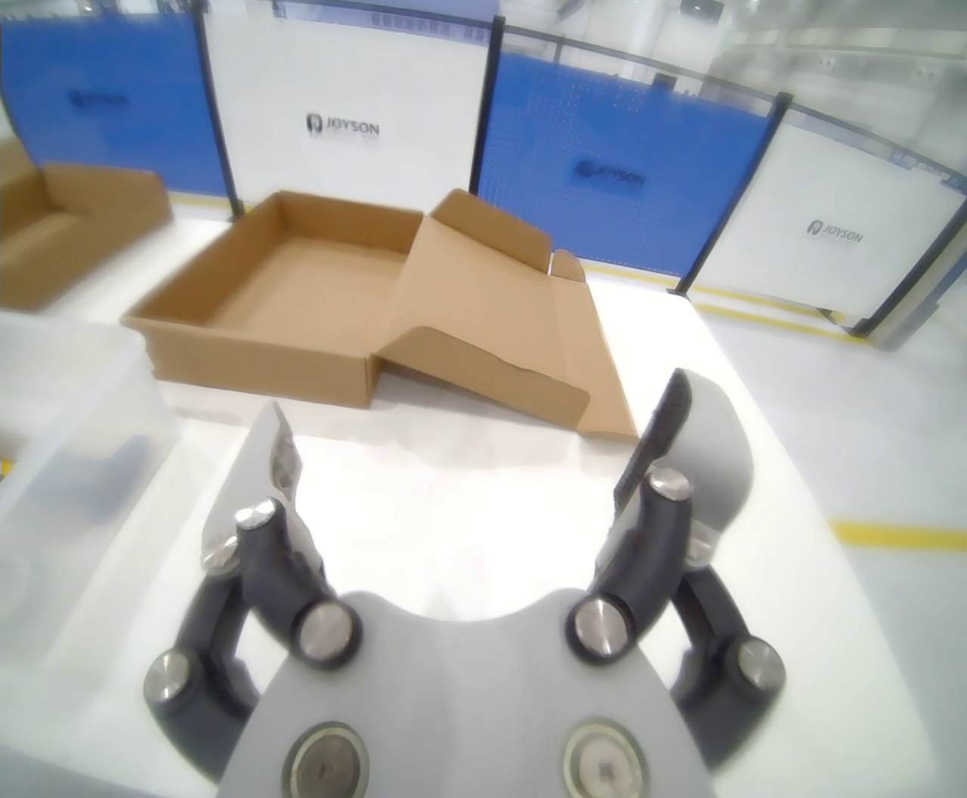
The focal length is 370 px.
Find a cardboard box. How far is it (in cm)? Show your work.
Location: (310, 292)
Endpoints: (182, 272), (598, 321)
Apparent size = sqrt((598 - 182)^2 + (321 - 272)^2) = 419 px
Actual size ≈ 48.9 cm
Depth = focal length * actual size / apparent size = 370 * 48.9 / 419 = 43.2 cm
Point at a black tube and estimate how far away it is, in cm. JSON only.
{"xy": [498, 20], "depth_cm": 161.7}
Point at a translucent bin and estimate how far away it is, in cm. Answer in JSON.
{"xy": [88, 428], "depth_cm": 20.3}
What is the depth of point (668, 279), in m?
2.473
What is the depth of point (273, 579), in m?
0.068
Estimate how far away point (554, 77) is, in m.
1.745
